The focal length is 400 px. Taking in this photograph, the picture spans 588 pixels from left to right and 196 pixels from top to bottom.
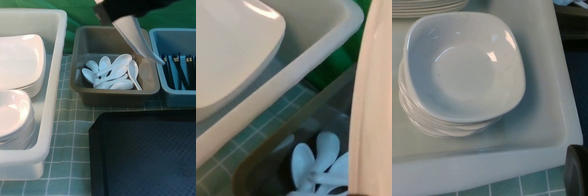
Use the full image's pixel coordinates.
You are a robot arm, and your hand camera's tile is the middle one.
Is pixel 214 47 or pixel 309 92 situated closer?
pixel 214 47

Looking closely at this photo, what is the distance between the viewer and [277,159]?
508mm

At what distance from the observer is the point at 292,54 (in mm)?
638

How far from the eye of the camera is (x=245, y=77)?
1.757 feet

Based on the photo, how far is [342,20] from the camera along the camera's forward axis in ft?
1.814

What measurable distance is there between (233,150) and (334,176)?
0.142 m

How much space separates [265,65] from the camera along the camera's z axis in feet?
1.867

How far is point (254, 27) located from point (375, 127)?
0.516 metres

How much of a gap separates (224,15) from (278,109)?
0.165 m

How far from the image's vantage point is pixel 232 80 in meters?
0.532

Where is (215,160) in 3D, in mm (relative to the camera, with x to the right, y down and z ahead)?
(-106, 85, 534)

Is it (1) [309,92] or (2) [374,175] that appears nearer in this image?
(2) [374,175]

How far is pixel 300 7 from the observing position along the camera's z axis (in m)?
0.590

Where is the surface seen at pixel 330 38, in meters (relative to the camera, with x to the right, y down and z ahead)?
(0.046, -0.074, 0.523)

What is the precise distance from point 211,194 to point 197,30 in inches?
9.36

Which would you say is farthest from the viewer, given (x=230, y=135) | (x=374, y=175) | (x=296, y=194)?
(x=296, y=194)

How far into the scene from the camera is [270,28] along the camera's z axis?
0.603 metres
